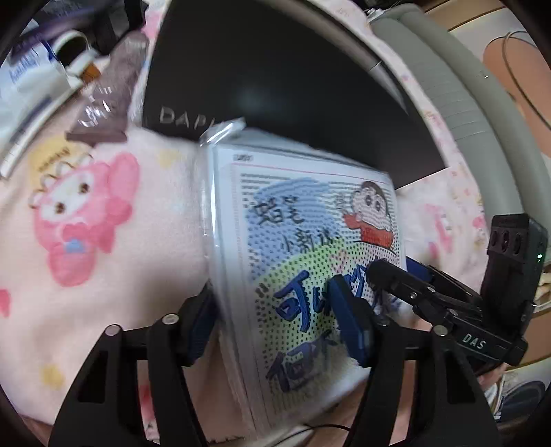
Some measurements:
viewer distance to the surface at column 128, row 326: 3.8 inches
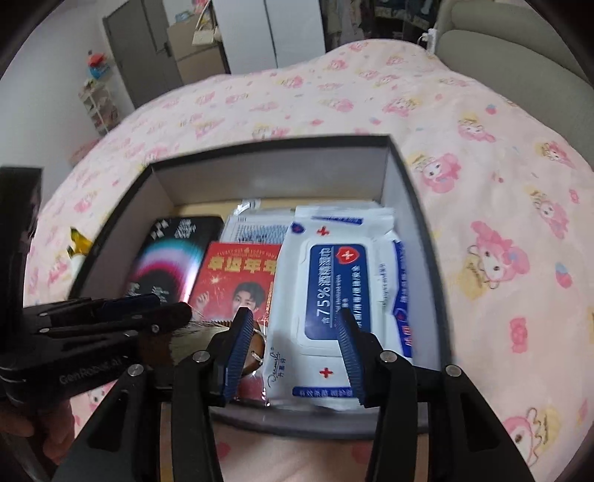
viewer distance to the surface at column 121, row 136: 27.0 inches
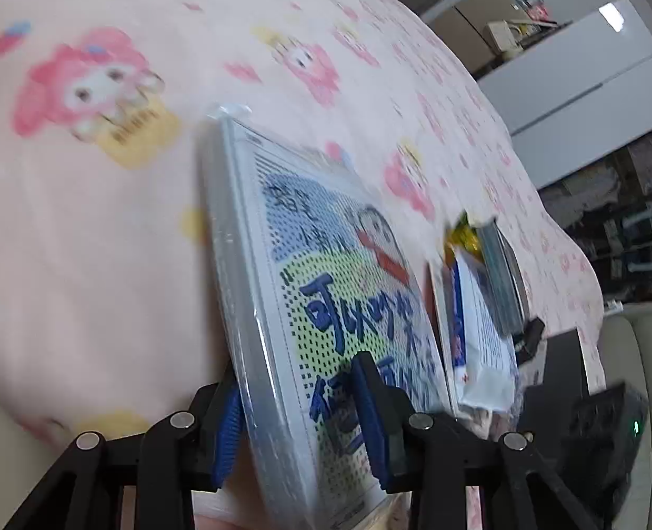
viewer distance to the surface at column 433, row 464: 2.5 inches
